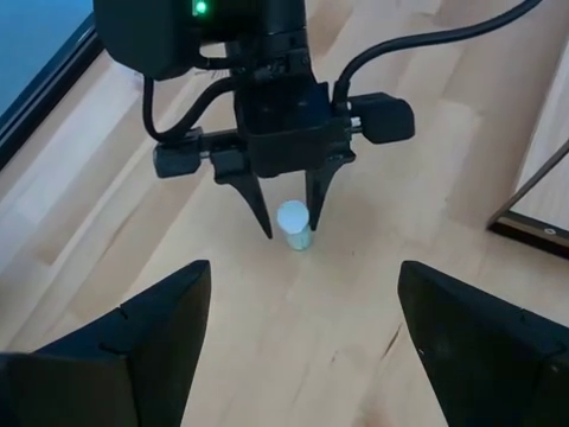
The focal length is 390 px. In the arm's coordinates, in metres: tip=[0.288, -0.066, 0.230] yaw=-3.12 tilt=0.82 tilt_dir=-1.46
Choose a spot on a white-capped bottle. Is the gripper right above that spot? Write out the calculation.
White-capped bottle: at (293, 223)
Going straight down, the gripper lands at: (309, 368)
Gap right in the picture ≈ -0.009 m
Gap up in the picture ≈ 0.105 m
Picture right, in the arm's axes = (cos(yaw), sin(yaw)) = (cos(-3.12), sin(-3.12)) = (-1.000, -0.022)
Picture up, in the arm's axes = (-sin(yaw), cos(yaw)) = (0.022, -1.000)
Move = gap right × picture right + gap up × picture up = -0.009 × (-1.000, -0.022) + 0.105 × (0.022, -1.000) = (0.011, -0.105) m
New position = tip + move = (0.288, -0.066) + (0.011, -0.105) = (0.299, -0.171) m
Distance to move = √(0.011² + (-0.105)²) = 0.106 m
Lined up (within 0.02 m)? 0.106 ≥ 0.02, so no
